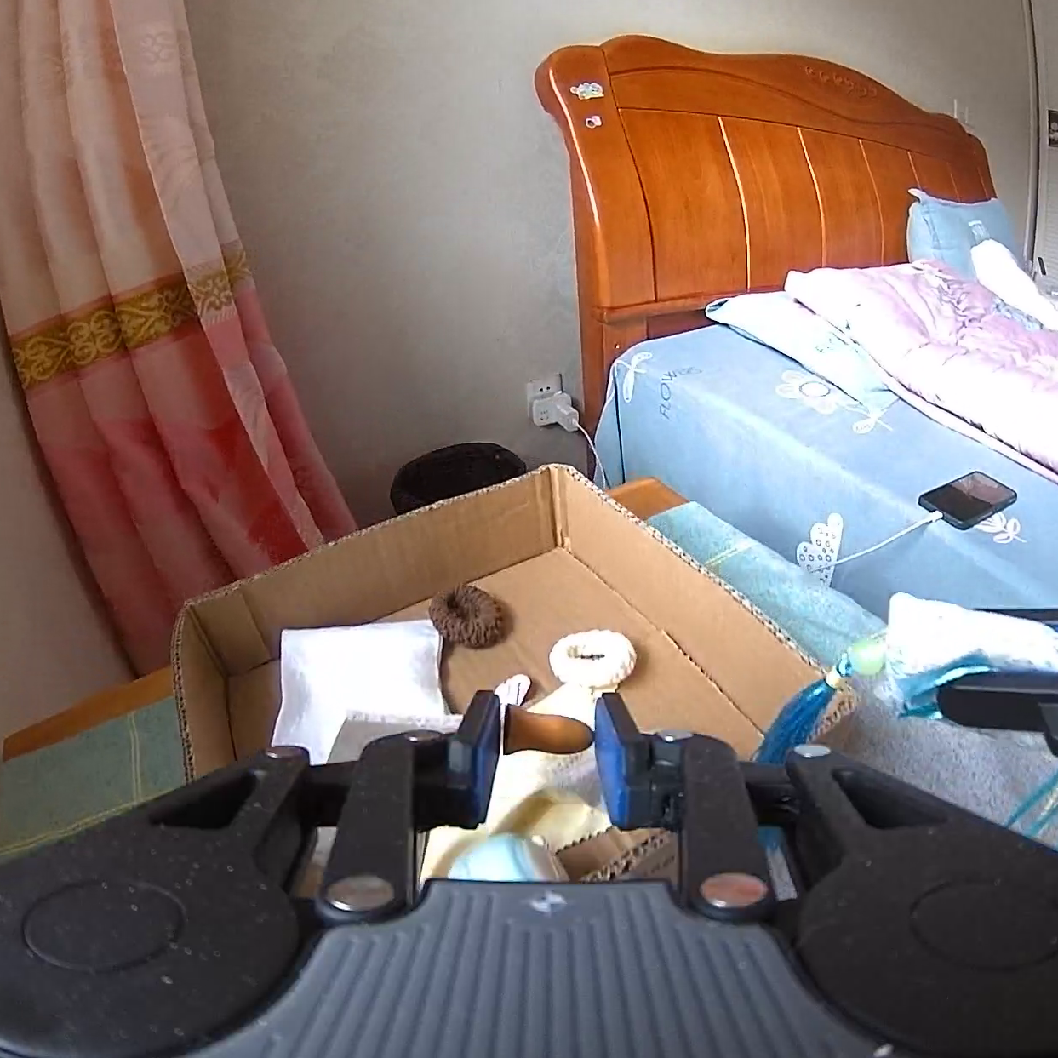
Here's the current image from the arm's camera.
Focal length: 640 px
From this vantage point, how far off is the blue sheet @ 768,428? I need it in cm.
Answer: 84.3 centimeters
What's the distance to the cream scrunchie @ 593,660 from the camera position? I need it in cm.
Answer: 31.7 centimeters
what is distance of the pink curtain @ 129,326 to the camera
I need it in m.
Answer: 0.544 meters
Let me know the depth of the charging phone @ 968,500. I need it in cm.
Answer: 65.0 centimeters
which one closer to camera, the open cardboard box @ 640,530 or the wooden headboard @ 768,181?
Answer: the open cardboard box
